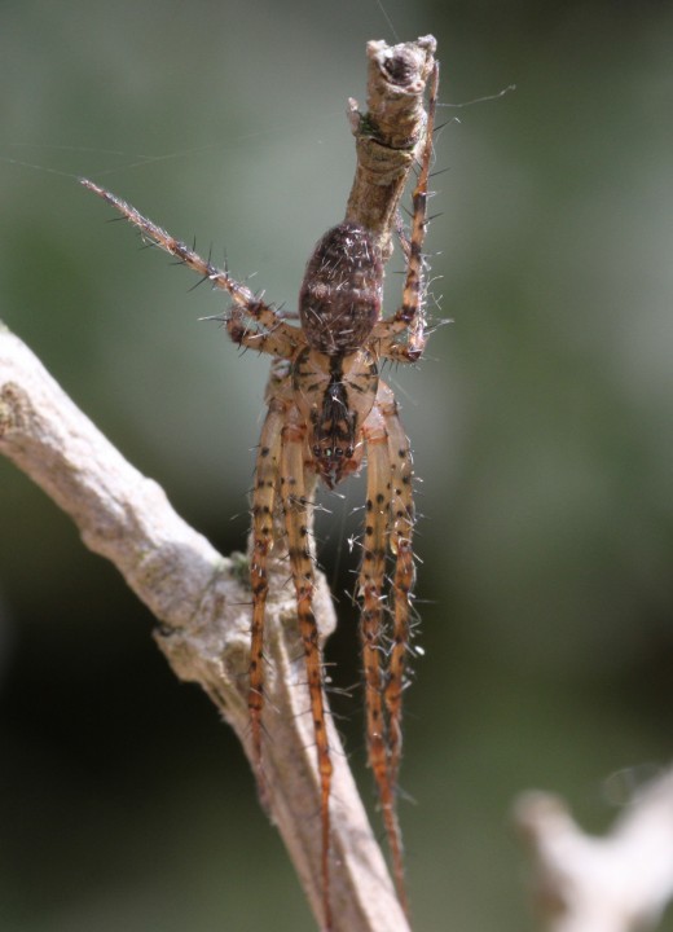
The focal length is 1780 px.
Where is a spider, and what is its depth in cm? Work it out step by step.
Pixel: (334, 448)
Endpoints: (328, 927), (431, 73)
Span in pixels = sqrt((431 - 328)**2 + (927 - 73)**2) = 860 px
Actual span ~ 1.9 cm
Distance from the camera = focal length * actual span / span in pixels = 1780 * 1.9 / 860 = 3.9 cm
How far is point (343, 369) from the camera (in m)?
0.040
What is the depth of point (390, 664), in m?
0.041
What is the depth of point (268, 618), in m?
0.040
